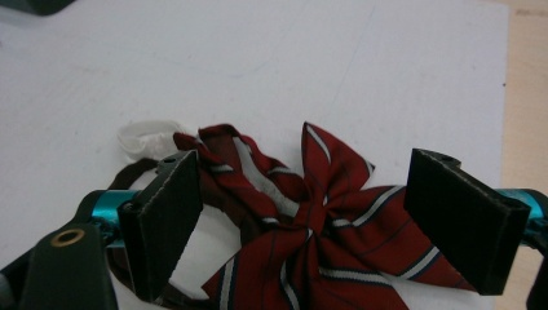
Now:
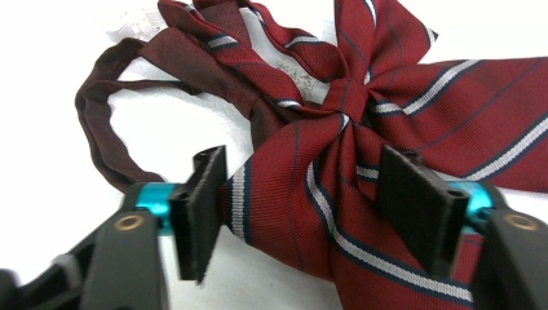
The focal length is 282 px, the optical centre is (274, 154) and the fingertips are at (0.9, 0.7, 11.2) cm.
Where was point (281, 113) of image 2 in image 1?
[263, 225]
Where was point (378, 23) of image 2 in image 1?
[331, 161]
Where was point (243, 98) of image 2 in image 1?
[236, 212]
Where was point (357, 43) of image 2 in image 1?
[317, 176]
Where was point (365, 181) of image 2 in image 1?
[329, 279]
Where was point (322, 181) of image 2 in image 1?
[292, 279]
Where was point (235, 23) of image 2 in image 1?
[231, 153]
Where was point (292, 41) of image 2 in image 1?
[272, 170]
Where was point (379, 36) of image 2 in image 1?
[332, 170]
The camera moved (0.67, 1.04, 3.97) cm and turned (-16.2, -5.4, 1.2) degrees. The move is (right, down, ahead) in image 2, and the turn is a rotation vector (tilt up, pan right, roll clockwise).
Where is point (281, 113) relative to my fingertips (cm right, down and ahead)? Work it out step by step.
In image 1: (263, 225)
Lens distortion: small
With the camera's turn undone = (263, 225) rotated by (16.2, 5.4, -1.2) degrees = (290, 144)
Parallax in y = 144 - 113 = 31 px
Pixels from centre = 144 - 154 = -10 px
Depth = (focal length * move down - pixels from centre * move ahead) / parallax = (282 * 1.04 - (-10) * 3.97) / 31 = (293.28 - (-39.7)) / 31 = 332.98 / 31 = 10.7 cm
Right of the camera = (x - centre x) * depth / focal length = (281 - 274) * 10.7 / 282 = 0.3 cm
Down from the camera = (y - centre y) * depth / focal length = (113 - 154) * 10.7 / 282 = -1.6 cm
From the fingertips = (right, down, depth) - fingertips = (0.3, -1.6, 10.7) - (0.9, 0.7, 11.2) = (-0.6, -2.3, -0.5) cm
Between the fingers? no
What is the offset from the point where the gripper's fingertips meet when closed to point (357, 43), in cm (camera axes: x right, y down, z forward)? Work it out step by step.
In image 1: (317, 176)
Lens distortion: small
With the camera's turn undone = (317, 176) rotated by (16.2, 5.4, -1.2) degrees = (346, 94)
Parallax in y = 94 - 43 = 51 px
Pixels from centre = 94 - 154 = -60 px
Depth = (focal length * move down - pixels from centre * move ahead) / parallax = (282 * 1.04 - (-60) * 3.97) / 51 = (293.28 - (-238.2)) / 51 = 531.48 / 51 = 10.4 cm
Right of the camera = (x - centre x) * depth / focal length = (357 - 274) * 10.4 / 282 = 3.1 cm
Down from the camera = (y - centre y) * depth / focal length = (43 - 154) * 10.4 / 282 = -4.1 cm
From the fingertips = (right, down, depth) - fingertips = (3.1, -4.1, 10.4) - (0.9, 0.7, 11.2) = (2.2, -4.8, -0.8) cm
Between the fingers? no
